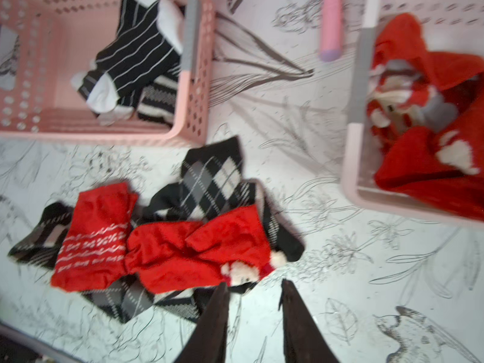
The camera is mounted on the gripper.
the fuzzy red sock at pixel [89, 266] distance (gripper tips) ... 25 centimetres.
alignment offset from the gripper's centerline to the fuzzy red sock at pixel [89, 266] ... 20 centimetres left, 11 centimetres down.
